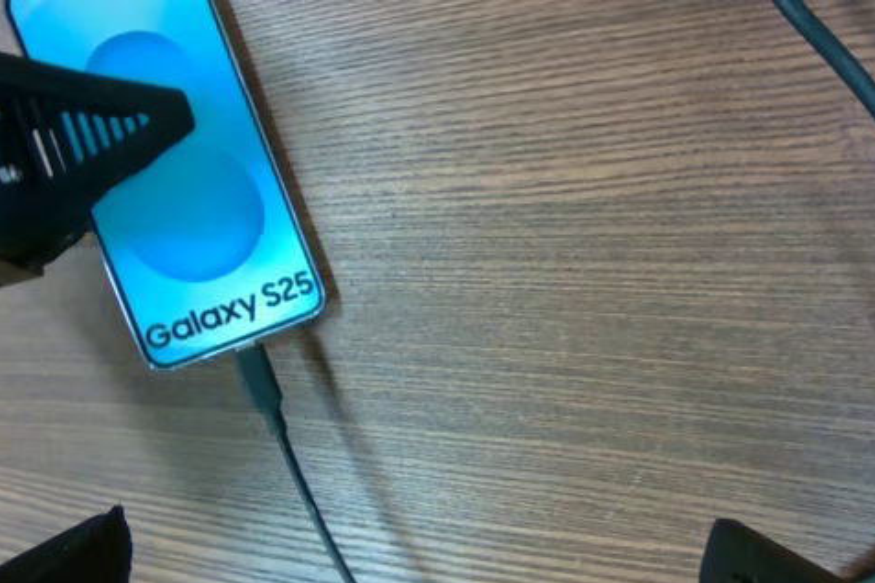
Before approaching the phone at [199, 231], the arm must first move 9 cm to the left and 1 cm up.
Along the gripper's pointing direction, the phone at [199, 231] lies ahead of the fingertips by 15 cm.
